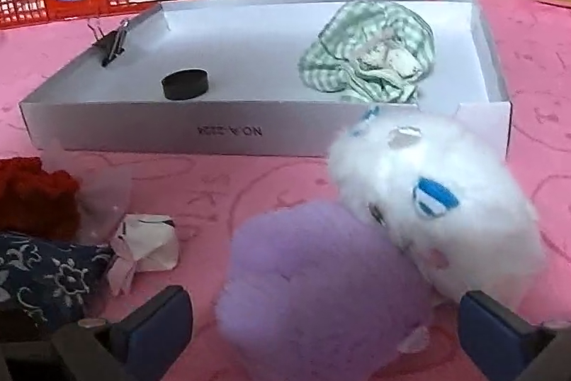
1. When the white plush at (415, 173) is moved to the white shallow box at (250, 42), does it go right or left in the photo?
Left
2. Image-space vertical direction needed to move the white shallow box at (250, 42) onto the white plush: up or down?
Down
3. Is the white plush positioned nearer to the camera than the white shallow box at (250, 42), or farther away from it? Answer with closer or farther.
Closer
